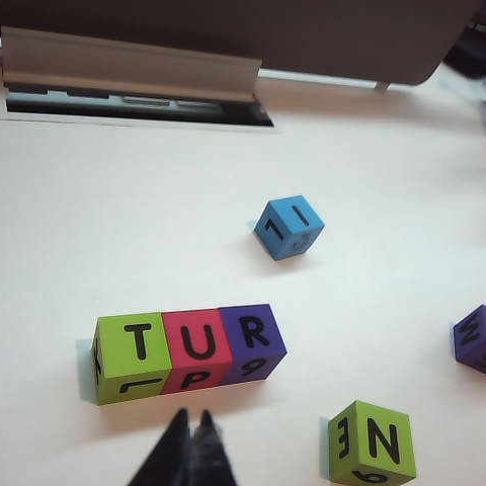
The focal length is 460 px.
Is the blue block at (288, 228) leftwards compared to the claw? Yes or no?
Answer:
no
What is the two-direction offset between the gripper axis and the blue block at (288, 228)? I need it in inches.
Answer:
2 inches right, 6 inches down
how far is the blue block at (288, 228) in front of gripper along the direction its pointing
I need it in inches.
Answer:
15 inches
